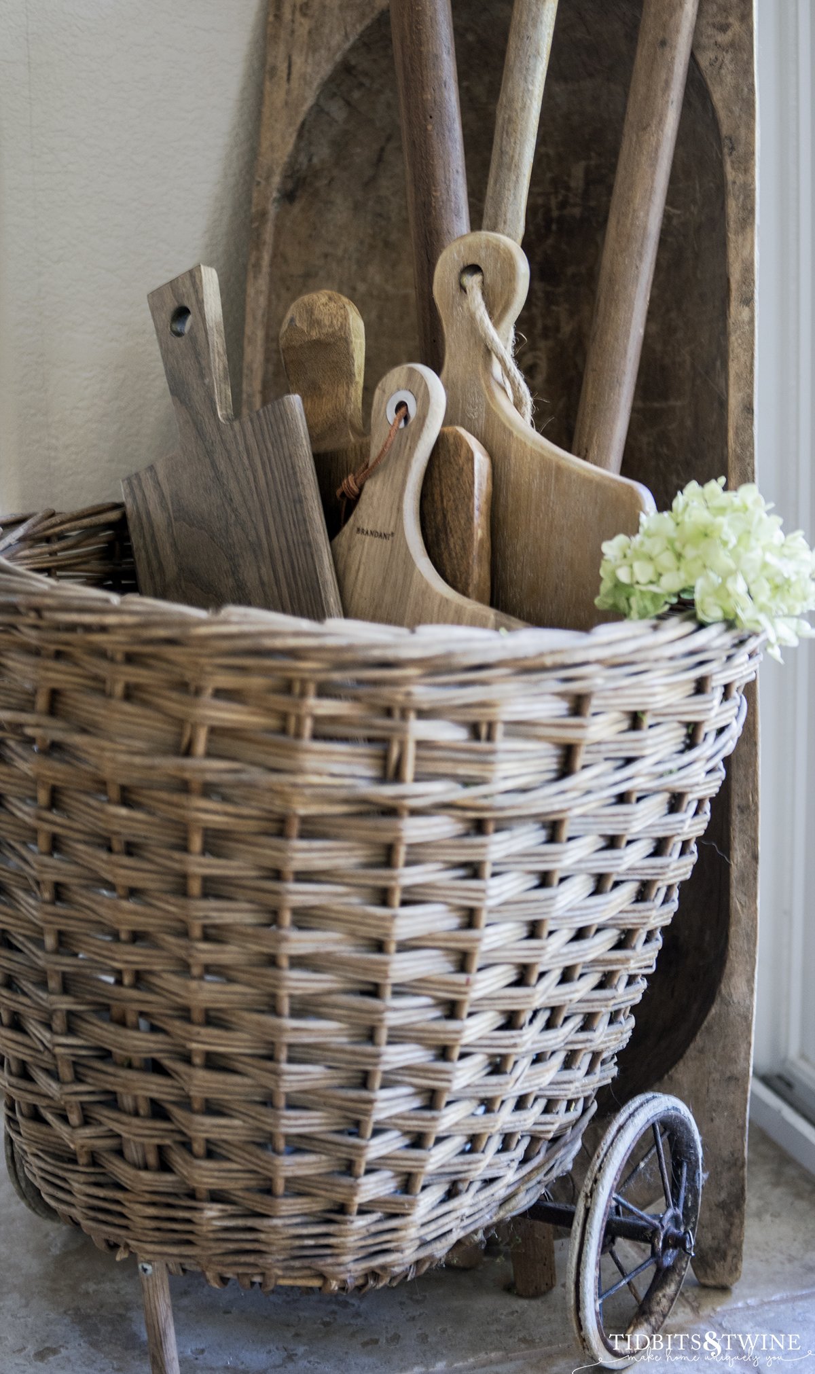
How long is the twine rope loop please, in mm? Digits only. -> 105
How long is the light wood handle at pixel (x=193, y=342) please, in mm? Digits only. -> 92
How long is the metal spoked wheel at pixel (x=635, y=1227) please, in mm? Digits only. -> 185
Would you mind estimating how wide the light wood handle at pixel (x=193, y=342) is, in mm? Digits only. -> 41
